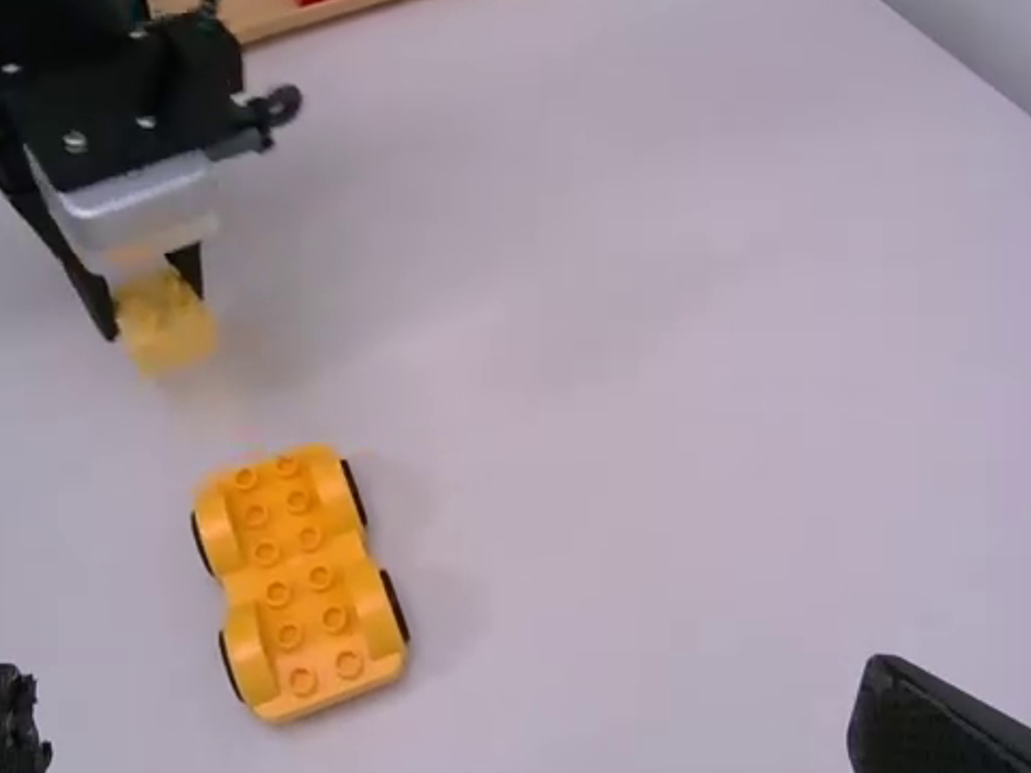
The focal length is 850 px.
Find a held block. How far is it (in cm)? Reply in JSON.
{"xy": [166, 323], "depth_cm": 31.7}
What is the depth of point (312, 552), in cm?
29.9
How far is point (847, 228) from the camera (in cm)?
39.6
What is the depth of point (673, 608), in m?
0.303
